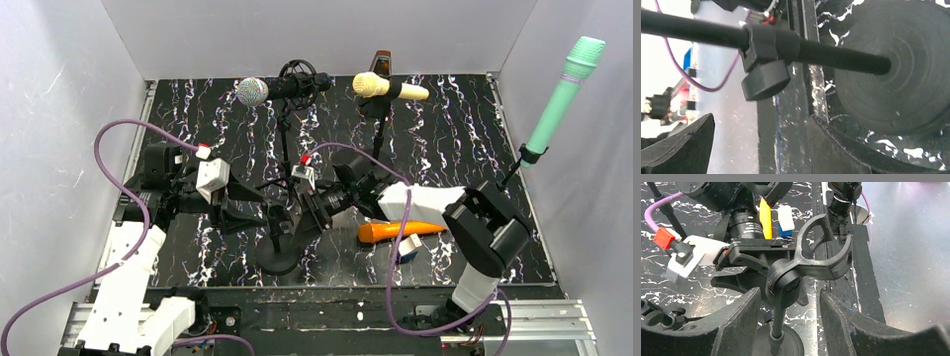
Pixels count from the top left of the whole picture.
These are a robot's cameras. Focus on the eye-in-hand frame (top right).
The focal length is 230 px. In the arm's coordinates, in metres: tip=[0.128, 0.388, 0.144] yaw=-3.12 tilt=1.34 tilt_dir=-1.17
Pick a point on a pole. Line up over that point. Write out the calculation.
Pole: pixel (690, 29)
Going straight down, the gripper lands at: (870, 128)
Offset right in the image ≈ 0.024 m (measured parallel to the ground, though from here the point appears left of the landing spot)
Offset up in the image ≈ 0.036 m
Image right, in the arm's axes = (cos(yaw), sin(yaw)) = (cos(-3.12), sin(-3.12)) = (-1.000, -0.022)
Image up, in the arm's axes = (-sin(yaw), cos(yaw)) = (0.022, -1.000)
Move = offset right * image right + offset up * image up = 0.024 * (-1.000, -0.022) + 0.036 * (0.022, -1.000) = (-0.023, -0.037) m
Target = tip + move = (0.128, 0.388) + (-0.023, -0.037) = (0.105, 0.351) m
Length of the move = sqrt((-0.023)^2 + (-0.037)^2) = 0.044 m
Lined up before moving (within 0.02 m)? 0.044 >= 0.02, so no
